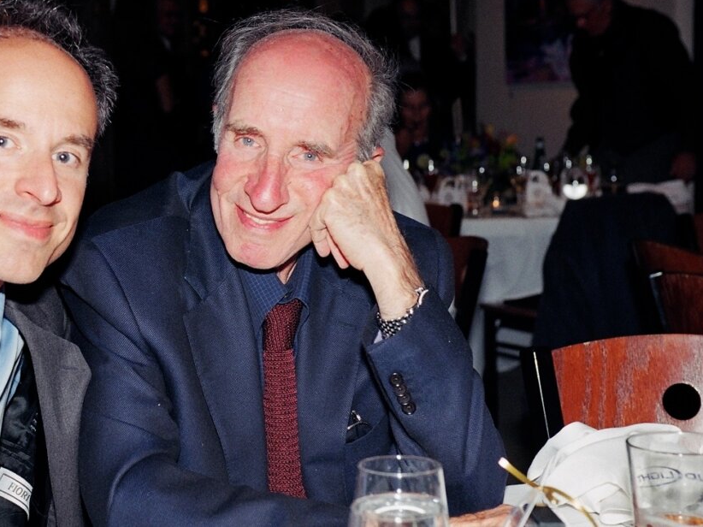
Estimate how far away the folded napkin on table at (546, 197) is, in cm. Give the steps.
Opposite edges: (540, 170), (540, 217)
Actual size ~ 22.0 cm
Size in the image = 217 - 170 = 47 px
Focal length ~ 1110 px
Depth = focal length * actual size / size in the image = 1110 * 22.0 / 47 = 519.6 cm
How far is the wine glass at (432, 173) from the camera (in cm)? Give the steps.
Opposite edges: (433, 159), (430, 192)
Actual size ~ 16.9 cm
Size in the image = sqrt((433 - 430)**2 + (192 - 159)**2) = 33 px
Depth = focal length * actual size / size in the image = 1110 * 16.9 / 33 = 568.5 cm
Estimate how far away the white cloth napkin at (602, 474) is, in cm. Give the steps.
Opposite edges: (527, 473), (677, 428)
Actual size ~ 19.8 cm
Size in the image = sqrt((677 - 527)**2 + (473 - 428)**2) = 157 px
Depth = focal length * actual size / size in the image = 1110 * 19.8 / 157 = 140.0 cm
